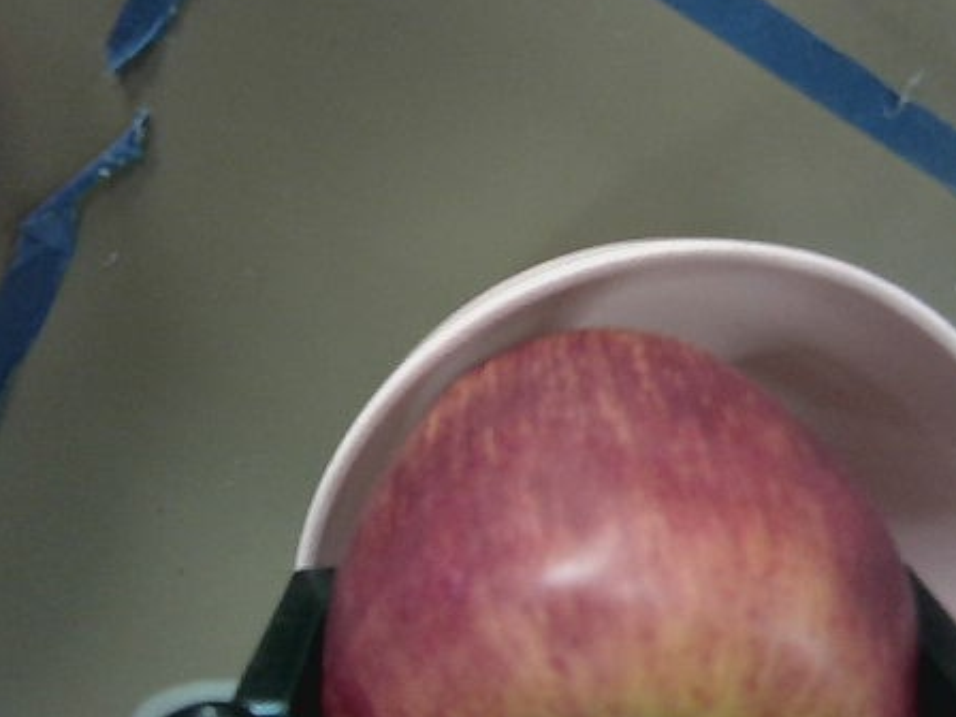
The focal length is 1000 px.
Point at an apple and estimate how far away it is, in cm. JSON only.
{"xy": [619, 654], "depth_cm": 10.9}
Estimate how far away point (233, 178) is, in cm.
18.2
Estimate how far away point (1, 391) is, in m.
0.191
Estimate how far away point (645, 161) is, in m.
0.188
